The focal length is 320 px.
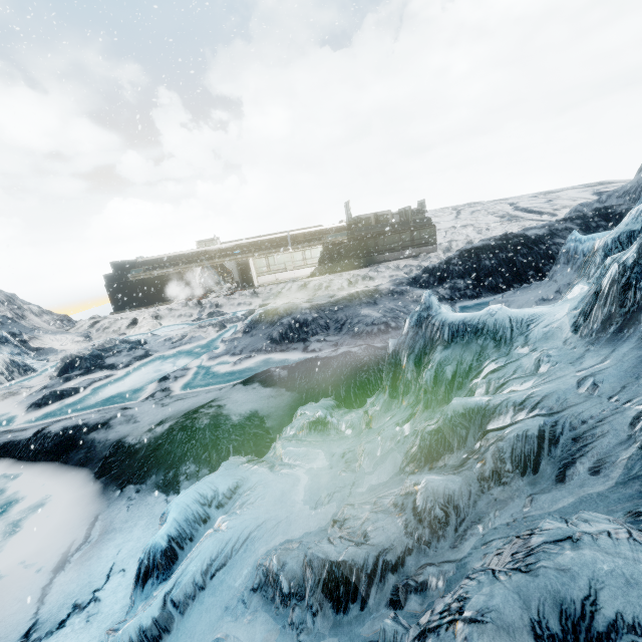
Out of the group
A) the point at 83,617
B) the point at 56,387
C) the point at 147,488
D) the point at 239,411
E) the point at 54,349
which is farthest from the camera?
the point at 54,349

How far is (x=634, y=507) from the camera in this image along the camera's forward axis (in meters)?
1.83

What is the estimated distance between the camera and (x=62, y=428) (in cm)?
984

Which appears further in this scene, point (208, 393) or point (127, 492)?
point (208, 393)

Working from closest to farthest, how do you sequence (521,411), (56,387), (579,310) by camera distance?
1. (521,411)
2. (579,310)
3. (56,387)

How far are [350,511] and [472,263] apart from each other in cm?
1907

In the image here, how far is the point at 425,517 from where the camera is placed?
2811 mm

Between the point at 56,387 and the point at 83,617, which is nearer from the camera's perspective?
the point at 83,617

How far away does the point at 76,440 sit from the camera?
930 centimetres

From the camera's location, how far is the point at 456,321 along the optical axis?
14.7 ft

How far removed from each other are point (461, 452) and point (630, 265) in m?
2.25

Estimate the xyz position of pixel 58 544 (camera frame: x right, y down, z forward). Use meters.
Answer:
(-5.02, 4.27, 6.14)

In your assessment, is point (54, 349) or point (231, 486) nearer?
point (231, 486)

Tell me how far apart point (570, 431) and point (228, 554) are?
4.44 m

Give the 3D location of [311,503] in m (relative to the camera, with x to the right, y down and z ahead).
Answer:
(-0.13, 2.58, 4.55)

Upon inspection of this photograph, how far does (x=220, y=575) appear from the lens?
14.0 feet

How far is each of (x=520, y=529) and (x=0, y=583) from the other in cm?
828

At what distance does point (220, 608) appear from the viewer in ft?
12.8

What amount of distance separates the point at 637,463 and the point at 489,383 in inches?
63.6

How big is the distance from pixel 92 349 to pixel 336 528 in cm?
1849

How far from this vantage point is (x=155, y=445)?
313 inches

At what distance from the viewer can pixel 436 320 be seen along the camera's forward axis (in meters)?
4.76

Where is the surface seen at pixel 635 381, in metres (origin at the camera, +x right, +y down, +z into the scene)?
(2.33, 0.45, 2.38)
